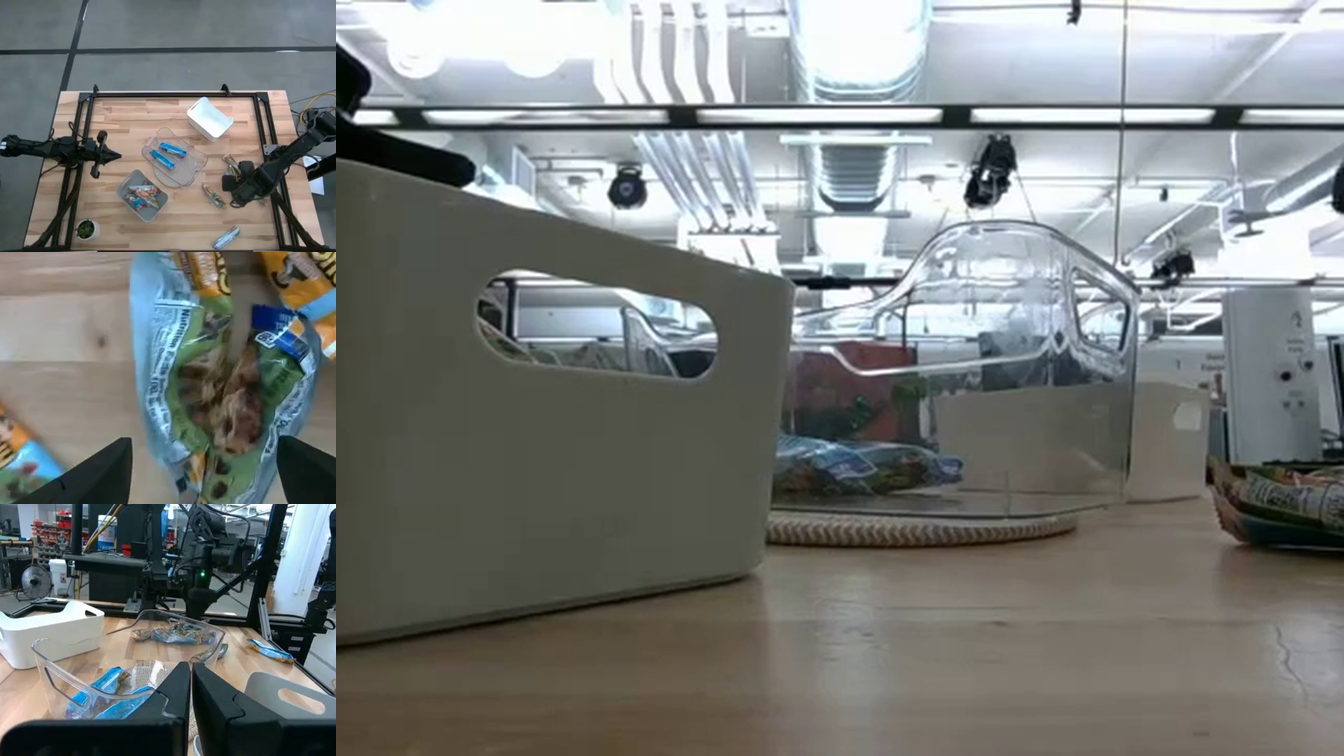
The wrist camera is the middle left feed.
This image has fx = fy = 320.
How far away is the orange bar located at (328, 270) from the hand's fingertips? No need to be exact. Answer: approx 8 centimeters
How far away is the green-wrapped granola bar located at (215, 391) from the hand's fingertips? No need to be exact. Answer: approx 3 centimeters
